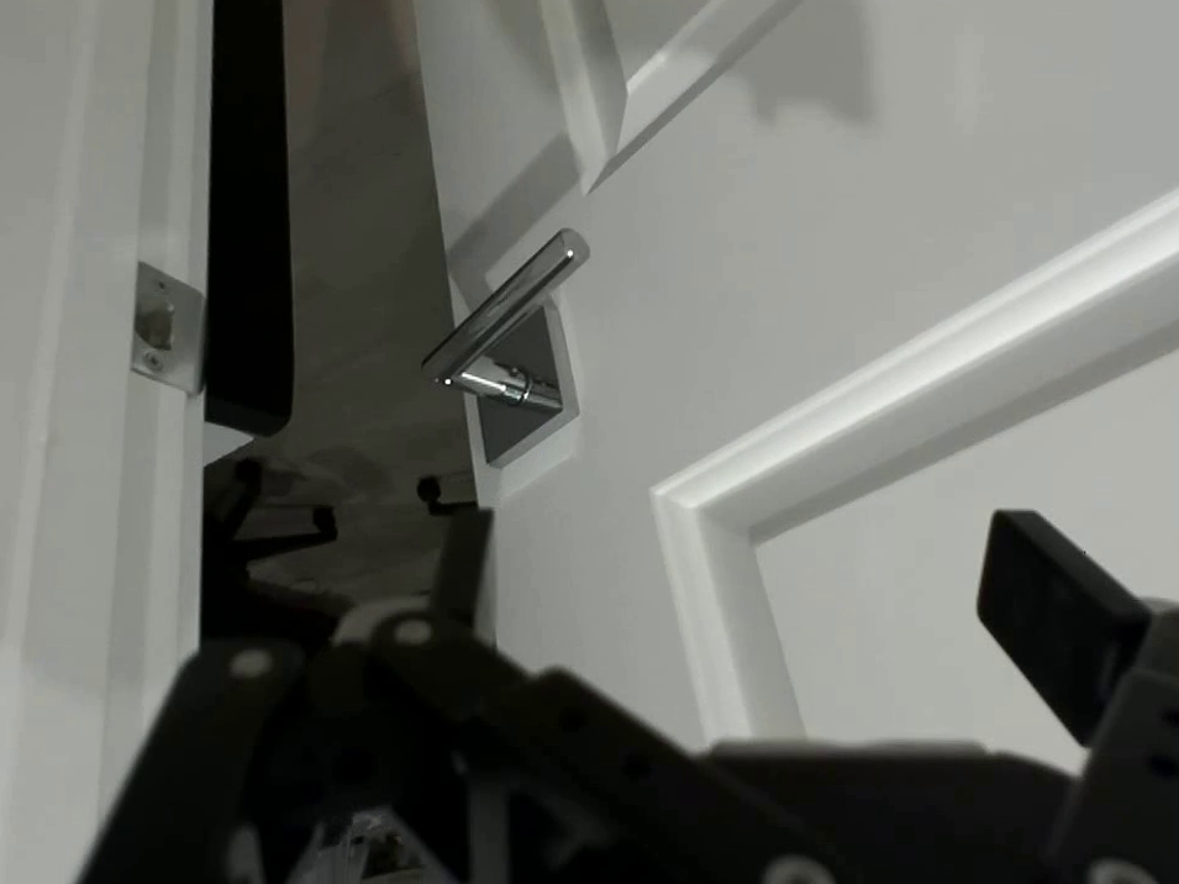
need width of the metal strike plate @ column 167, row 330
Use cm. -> 3.2
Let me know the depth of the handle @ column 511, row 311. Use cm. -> 43.0
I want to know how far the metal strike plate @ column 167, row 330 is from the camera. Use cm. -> 40.4
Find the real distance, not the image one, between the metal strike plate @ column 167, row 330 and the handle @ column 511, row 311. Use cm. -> 15.4
